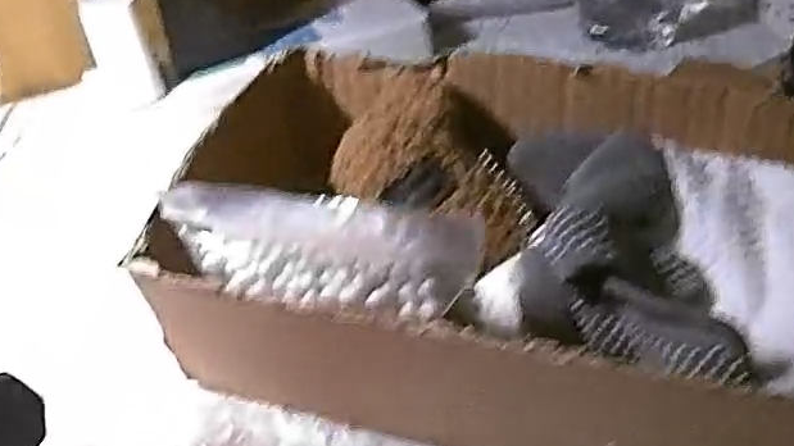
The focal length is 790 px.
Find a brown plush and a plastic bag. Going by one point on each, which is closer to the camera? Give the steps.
Brown plush: pixel (422, 146), depth ≈ 26.6 cm
Plastic bag: pixel (266, 245), depth ≈ 20.6 cm
Depths: 20.6 < 26.6
Closer to the camera: plastic bag
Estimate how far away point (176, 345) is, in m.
0.251
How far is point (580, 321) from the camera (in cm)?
22.7
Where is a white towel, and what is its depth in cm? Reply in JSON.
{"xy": [763, 227], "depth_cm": 22.7}
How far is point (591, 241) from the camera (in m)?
0.219
